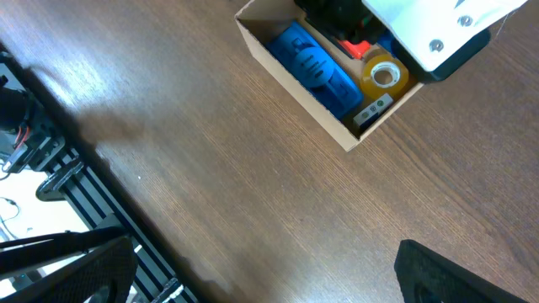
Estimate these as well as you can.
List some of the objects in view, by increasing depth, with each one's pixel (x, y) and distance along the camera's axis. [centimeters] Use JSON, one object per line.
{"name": "cardboard box", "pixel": [259, 22], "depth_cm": 33.4}
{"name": "yellow tape roll", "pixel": [382, 74], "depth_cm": 36.4}
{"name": "blue plastic tool", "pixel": [295, 48], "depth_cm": 37.4}

